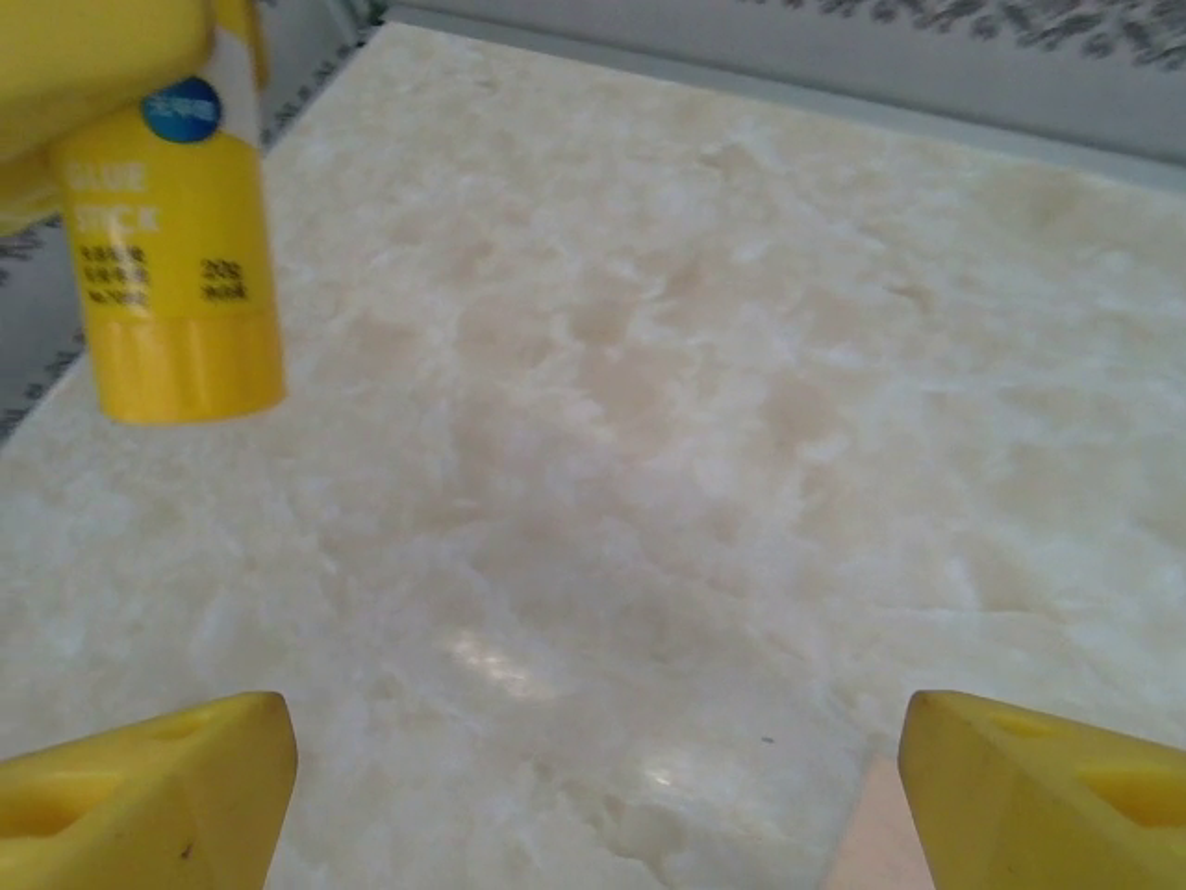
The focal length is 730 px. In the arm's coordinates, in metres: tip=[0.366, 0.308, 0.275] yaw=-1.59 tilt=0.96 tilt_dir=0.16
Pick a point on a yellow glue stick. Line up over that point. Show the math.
Yellow glue stick: at (158, 180)
Spot straight below the gripper: (739, 806)
Error right in the picture ~ -0.043 m
Error up in the picture ~ 0.058 m
Picture right, in the arm's axes = (cos(yaw), sin(yaw)) = (cos(-1.59), sin(-1.59)) = (-0.019, -1.000)
Picture up, in the arm's axes = (-sin(yaw), cos(yaw)) = (1.000, -0.019)
Move = error right * picture right + error up * picture up = -0.043 * (-0.019, -1.000) + 0.058 * (1.000, -0.019) = (0.059, 0.042) m
Goal = tip + move = (0.366, 0.308) + (0.059, 0.042) = (0.425, 0.350) m
Length of the move = sqrt(0.059**2 + 0.042**2) = 0.072 m
Lined up to begin with (within 0.02 m)? 0.072 >= 0.02, so no
